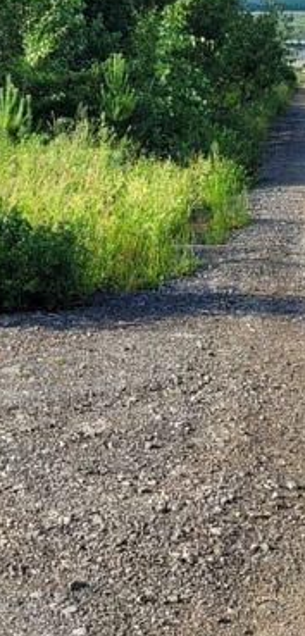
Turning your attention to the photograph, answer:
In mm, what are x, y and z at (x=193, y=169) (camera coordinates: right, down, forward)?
(567, -2031, 15941)

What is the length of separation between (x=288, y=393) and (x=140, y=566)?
241 cm

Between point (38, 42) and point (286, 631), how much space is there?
49.2ft

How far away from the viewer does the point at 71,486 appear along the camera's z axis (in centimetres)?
493

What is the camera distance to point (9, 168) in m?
11.3

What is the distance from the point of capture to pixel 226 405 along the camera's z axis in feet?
20.1

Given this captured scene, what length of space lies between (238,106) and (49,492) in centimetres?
2711

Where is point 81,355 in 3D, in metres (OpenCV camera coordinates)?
(-0.43, 0.23, 7.10)

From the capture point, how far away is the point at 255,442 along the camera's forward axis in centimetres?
557

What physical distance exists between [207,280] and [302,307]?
1.30 m

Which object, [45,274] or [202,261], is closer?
[45,274]

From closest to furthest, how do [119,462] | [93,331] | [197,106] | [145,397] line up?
1. [119,462]
2. [145,397]
3. [93,331]
4. [197,106]

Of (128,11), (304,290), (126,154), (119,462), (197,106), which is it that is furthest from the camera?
(128,11)

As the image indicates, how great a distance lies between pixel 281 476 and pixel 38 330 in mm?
2972

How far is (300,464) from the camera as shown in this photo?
5280mm

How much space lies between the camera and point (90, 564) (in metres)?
4.17

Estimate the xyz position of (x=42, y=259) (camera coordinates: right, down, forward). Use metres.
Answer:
(-0.79, -0.42, 8.39)

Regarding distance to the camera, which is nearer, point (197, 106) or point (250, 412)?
point (250, 412)

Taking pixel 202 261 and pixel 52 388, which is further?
pixel 202 261

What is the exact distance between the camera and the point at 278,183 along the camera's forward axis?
18925 mm

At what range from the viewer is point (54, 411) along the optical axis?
5936 millimetres

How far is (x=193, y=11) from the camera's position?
90.4 ft

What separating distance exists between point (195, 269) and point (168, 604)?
6.65 meters
